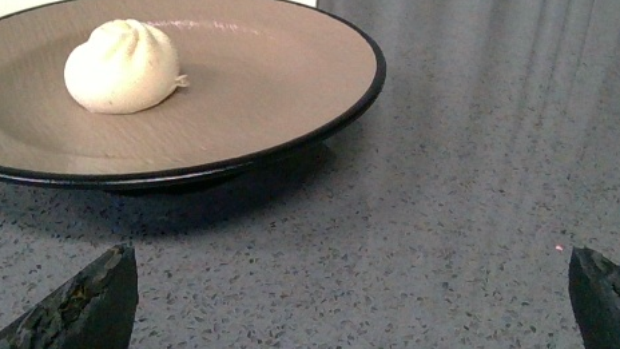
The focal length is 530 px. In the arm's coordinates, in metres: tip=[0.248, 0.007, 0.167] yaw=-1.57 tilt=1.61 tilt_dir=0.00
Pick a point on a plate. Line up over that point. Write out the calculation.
Plate: at (285, 72)
Spot straight below the gripper: below the image
Gap right in the image ≈ -0.016 m
Gap up in the image ≈ 0.204 m
Image right, in the arm's axes = (cos(yaw), sin(yaw)) = (cos(-1.57), sin(-1.57)) = (0.001, -1.000)
Image up, in the arm's axes = (-sin(yaw), cos(yaw)) = (1.000, 0.001)
Move = gap right × image right + gap up × image up = -0.016 × (0.001, -1.000) + 0.204 × (1.000, 0.001) = (0.204, 0.016) m
Goal = tip + move = (0.248, 0.007) + (0.204, 0.016) = (0.452, 0.023) m
Length of the move = √(0.204² + 0.016²) = 0.205 m
Lined up to begin with (within 0.02 m)? 0.205 ≥ 0.02, so no
